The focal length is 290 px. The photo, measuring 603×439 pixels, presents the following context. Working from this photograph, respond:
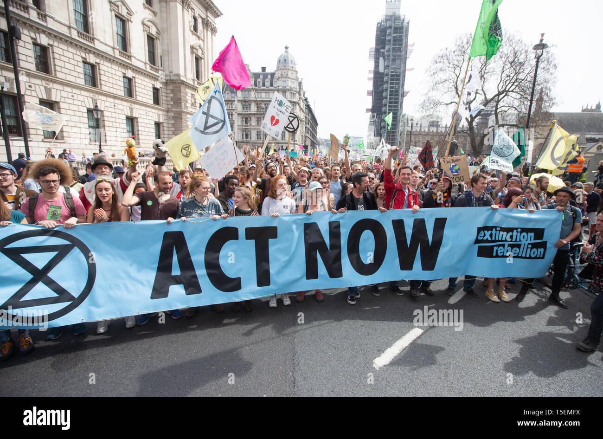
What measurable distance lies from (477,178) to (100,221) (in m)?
5.89

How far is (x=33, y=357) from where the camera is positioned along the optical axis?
3.16 m

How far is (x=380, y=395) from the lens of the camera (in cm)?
264

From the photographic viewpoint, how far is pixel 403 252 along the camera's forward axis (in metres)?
4.46

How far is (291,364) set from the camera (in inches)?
120

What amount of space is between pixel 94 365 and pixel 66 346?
0.67m

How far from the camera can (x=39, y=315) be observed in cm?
317

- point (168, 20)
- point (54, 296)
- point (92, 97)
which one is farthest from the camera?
point (168, 20)

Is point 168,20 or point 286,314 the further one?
point 168,20

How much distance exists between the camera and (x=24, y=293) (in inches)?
124

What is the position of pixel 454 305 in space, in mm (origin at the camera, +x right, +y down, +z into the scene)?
(2376, 1334, 4453)

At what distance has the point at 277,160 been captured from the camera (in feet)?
57.8

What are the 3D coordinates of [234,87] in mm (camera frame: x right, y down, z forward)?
(-1498, -2930, 6379)

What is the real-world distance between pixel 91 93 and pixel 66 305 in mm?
27358

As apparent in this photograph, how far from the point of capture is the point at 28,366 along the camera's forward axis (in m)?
3.01

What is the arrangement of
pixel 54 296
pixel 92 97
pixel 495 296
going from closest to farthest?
pixel 54 296 → pixel 495 296 → pixel 92 97

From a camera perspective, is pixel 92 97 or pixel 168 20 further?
pixel 168 20

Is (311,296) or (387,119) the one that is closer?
(311,296)

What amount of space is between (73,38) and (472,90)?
2738 cm

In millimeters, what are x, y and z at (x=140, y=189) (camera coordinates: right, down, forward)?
(-2423, -458, 4332)

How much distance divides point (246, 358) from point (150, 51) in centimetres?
3875

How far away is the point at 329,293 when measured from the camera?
487cm

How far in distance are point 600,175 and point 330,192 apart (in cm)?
1396
